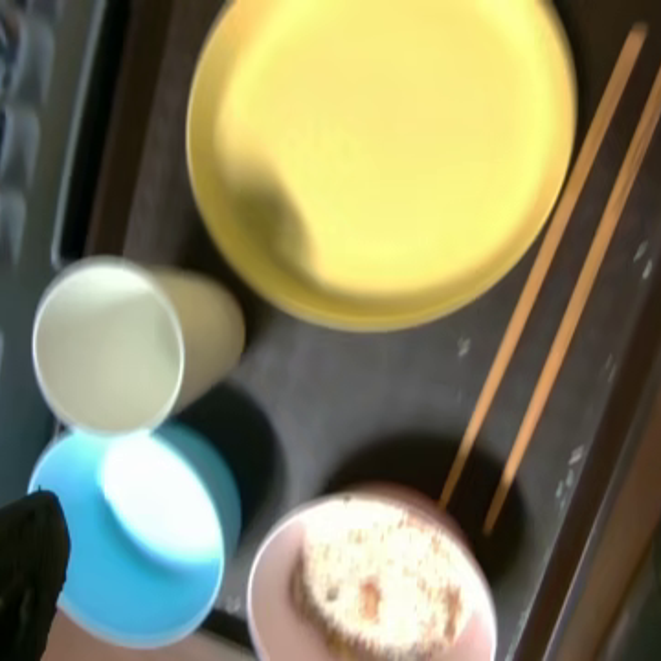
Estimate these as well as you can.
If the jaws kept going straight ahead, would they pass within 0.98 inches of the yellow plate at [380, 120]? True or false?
false

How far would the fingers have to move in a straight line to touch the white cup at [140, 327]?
9.6 inches away.

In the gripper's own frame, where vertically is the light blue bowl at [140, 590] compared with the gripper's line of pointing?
Target offset 8.3 inches down.

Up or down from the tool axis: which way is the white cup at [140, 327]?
The gripper should go down.

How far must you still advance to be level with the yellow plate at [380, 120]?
9.4 inches.

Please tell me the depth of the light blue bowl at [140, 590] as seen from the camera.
It's roughly 13.5 inches from the lens.

